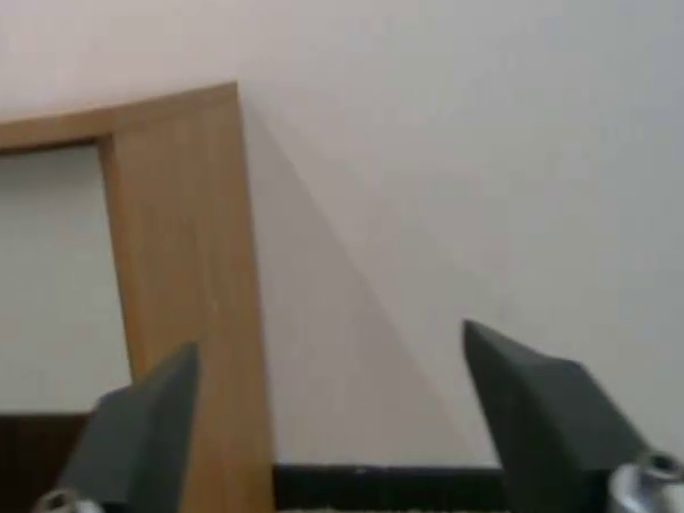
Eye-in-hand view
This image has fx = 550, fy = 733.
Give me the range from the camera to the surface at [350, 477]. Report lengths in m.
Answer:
Close to 0.755 m.
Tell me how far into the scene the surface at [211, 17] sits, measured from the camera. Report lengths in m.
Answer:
Approximately 0.657 m.
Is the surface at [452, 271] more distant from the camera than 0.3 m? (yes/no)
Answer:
yes
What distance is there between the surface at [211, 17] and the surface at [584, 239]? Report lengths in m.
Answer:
That's roughly 0.477 m.
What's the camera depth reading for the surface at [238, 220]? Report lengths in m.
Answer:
It's 0.637 m away.
